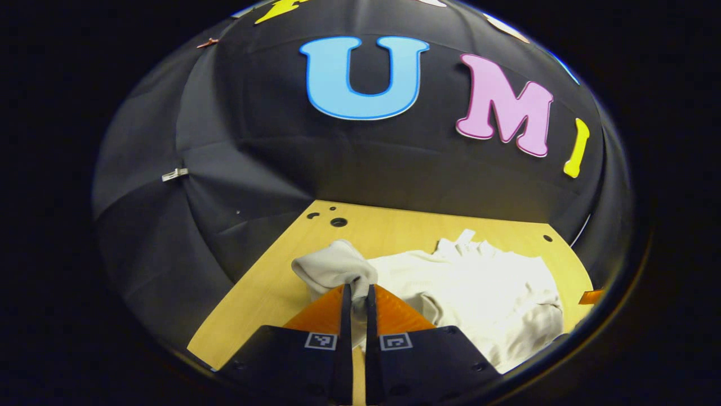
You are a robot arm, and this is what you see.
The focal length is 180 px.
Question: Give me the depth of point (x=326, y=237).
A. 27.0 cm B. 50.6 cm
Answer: B.

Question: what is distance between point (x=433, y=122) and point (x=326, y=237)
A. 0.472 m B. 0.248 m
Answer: A.

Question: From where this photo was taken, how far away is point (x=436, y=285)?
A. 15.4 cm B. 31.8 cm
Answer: B.

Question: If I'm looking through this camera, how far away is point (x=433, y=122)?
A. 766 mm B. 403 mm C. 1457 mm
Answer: B.

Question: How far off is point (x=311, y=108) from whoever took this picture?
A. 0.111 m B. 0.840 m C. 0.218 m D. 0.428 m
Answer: D.

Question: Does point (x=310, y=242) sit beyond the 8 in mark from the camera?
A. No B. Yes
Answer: B.

